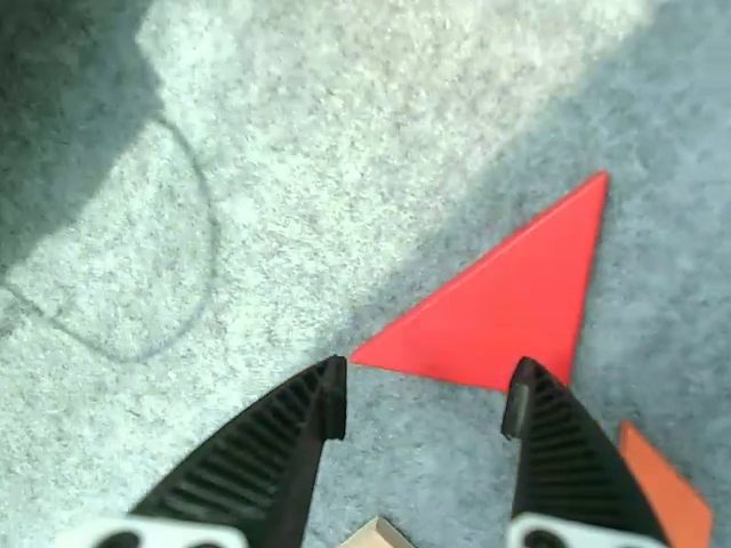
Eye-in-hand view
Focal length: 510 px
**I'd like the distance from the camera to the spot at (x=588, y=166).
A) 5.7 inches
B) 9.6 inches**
A

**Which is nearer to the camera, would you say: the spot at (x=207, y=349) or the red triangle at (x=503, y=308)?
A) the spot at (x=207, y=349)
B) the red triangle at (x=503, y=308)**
B

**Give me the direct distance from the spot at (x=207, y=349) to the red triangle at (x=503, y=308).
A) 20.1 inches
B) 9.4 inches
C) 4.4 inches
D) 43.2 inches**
C

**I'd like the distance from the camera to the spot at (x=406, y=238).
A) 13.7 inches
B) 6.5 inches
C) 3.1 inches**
B

